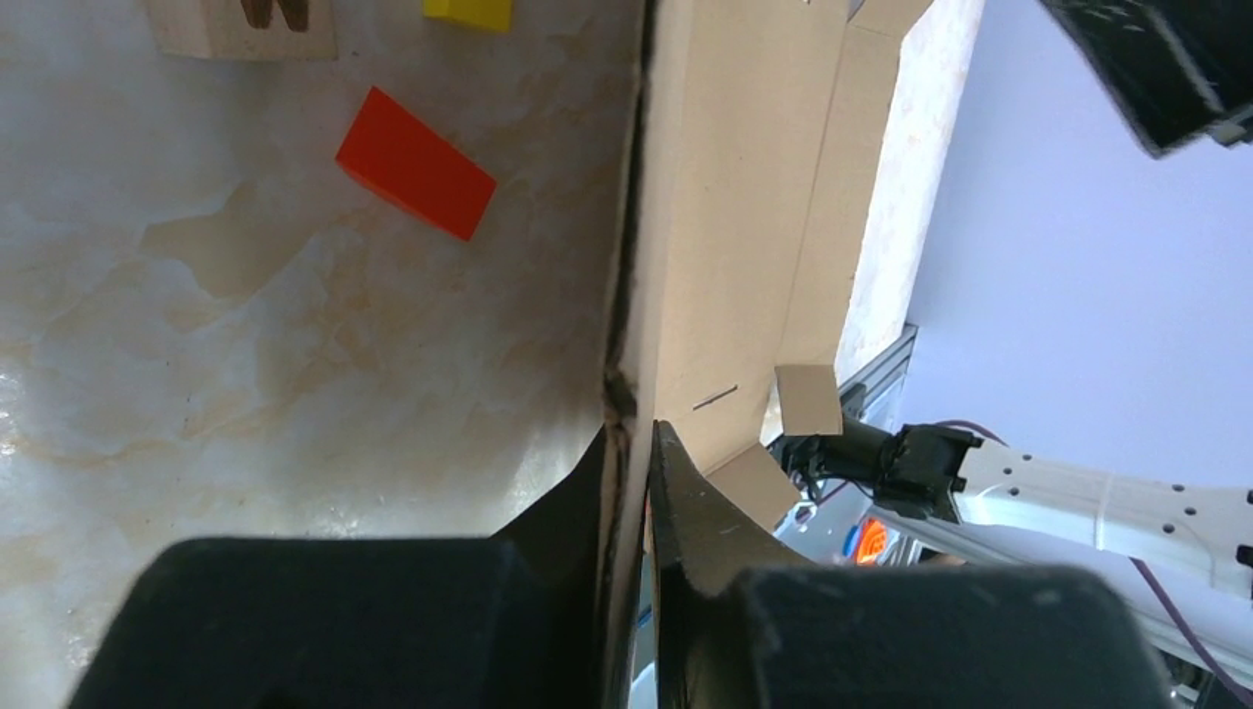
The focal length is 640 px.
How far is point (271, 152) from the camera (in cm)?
17.6
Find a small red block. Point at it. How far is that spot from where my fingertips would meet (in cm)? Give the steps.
Where the fingertips would meet: at (637, 437), depth ~ 14.9 cm
Small red block: at (398, 158), depth ~ 19.1 cm
Forward = object depth - fingertip depth = 19.1 - 14.9 = 4.2 cm
Right of the fingertips ~ -7.2 cm
Down from the fingertips ~ -7.8 cm
Total distance = sqrt(forward**2 + right**2 + down**2) = sqrt(4.2**2 + (-7.2)**2 + (-7.8)**2) = 11.4 cm
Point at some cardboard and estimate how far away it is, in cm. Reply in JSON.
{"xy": [772, 77], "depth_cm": 37.5}
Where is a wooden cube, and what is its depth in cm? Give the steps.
Location: (263, 30)
Opposite edges: (152, 30), (333, 30)
Apparent span = 333 - 152 = 181 px
Real span ~ 4.0 cm
Depth = focal length * real span / apparent span = 640 * 4.0 / 181 = 14.1 cm
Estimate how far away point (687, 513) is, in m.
0.090
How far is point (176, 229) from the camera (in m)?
0.164
